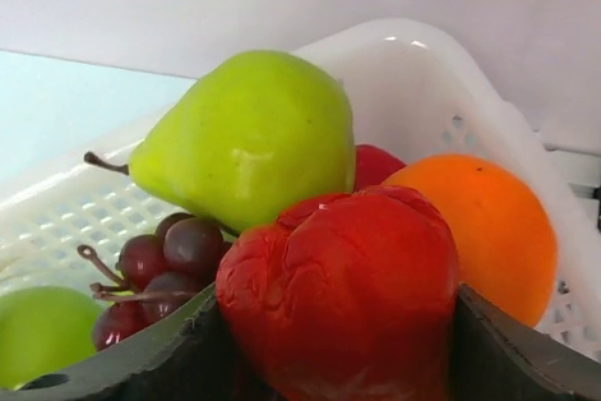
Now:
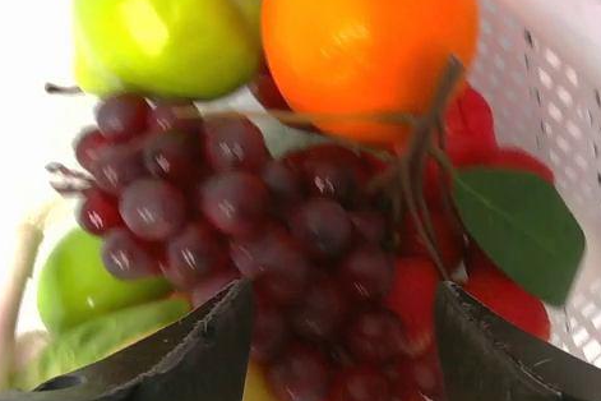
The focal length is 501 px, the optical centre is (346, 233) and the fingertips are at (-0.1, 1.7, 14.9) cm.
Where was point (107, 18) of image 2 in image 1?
[219, 152]
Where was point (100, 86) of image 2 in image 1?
[159, 190]
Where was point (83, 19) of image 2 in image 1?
[186, 136]
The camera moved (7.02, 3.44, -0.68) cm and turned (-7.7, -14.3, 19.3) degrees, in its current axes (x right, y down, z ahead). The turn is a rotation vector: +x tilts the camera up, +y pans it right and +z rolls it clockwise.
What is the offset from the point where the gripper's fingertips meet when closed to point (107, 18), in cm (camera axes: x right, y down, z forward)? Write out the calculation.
In image 1: (219, 152)
Lens distortion: small
Without the rotation = (219, 152) rotated by (7.7, 14.3, -19.3) degrees = (313, 112)
Parallax in x = 313 - 107 = 206 px
Pixels from centre = 313 - 346 = -33 px
Depth = (focal length × move right - pixels from centre × move ahead) / parallax = (501 × 7.02 - (-33) × (-0.68)) / 206 = (3517.02 - 22.44) / 206 = 3494.58 / 206 = 17.0 cm
Right of the camera = (x - centre x) × depth / focal length = (107 - 346) × 17.0 / 501 = -8.1 cm
Down from the camera = (y - centre y) × depth / focal length = (18 - 233) × 17.0 / 501 = -7.3 cm
Offset = (right, down, depth) - fingertips = (-8.1, -7.3, 17.0) - (-0.1, 1.7, 14.9) = (-8.0, -9.0, 2.1) cm
Between the fingers? no
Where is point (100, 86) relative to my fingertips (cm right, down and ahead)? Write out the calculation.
In image 1: (159, 190)
Lens distortion: small
Without the rotation = (159, 190) rotated by (7.7, 14.3, -19.3) degrees = (274, 168)
Parallax in x = 274 - 100 = 174 px
Pixels from centre = 274 - 346 = -72 px
Depth = (focal length × move right - pixels from centre × move ahead) / parallax = (501 × 7.02 - (-72) × (-0.68)) / 174 = (3517.02 - 48.96) / 174 = 3468.06 / 174 = 19.9 cm
Right of the camera = (x - centre x) × depth / focal length = (100 - 346) × 19.9 / 501 = -9.8 cm
Down from the camera = (y - centre y) × depth / focal length = (86 - 233) × 19.9 / 501 = -5.8 cm
Offset = (right, down, depth) - fingertips = (-9.8, -5.8, 19.9) - (-0.1, 1.7, 14.9) = (-9.7, -7.5, 5.0) cm
Between the fingers? no
